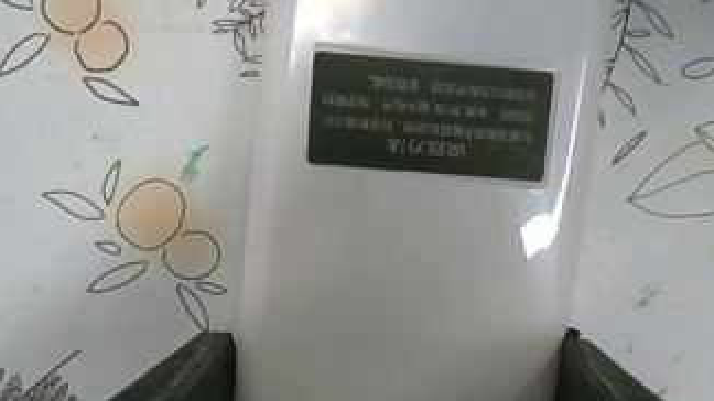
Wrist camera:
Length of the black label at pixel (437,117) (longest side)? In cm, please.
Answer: approximately 4 cm
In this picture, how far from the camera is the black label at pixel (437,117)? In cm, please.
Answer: approximately 13 cm
